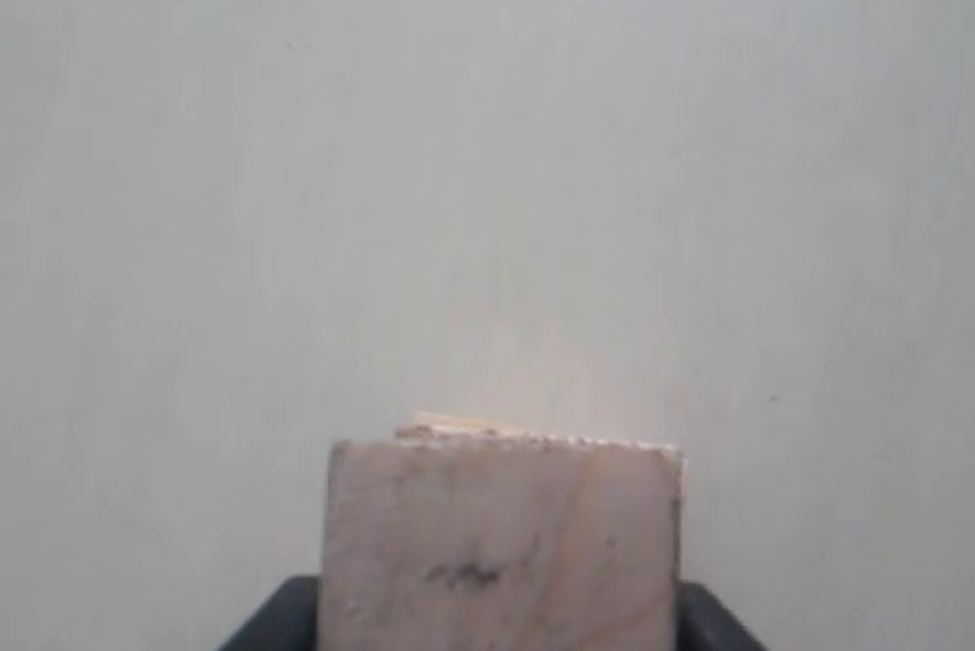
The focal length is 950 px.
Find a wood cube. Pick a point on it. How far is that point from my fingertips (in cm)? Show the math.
Where the fingertips would meet: pixel (506, 650), depth ~ 12.0 cm
Wood cube: pixel (494, 628), depth ~ 10.1 cm
Ahead = object depth - fingertip depth = 10.1 - 12.0 = -1.9 cm
Right of the fingertips ~ -0.2 cm
Down from the fingertips ~ -0.7 cm
Total distance = sqrt(ahead**2 + right**2 + down**2) = sqrt((-1.9)**2 + (-0.2)**2 + (-0.7)**2) = 2.0 cm
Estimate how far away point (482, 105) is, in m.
0.374
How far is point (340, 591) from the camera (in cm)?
10.2
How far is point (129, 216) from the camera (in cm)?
36.9
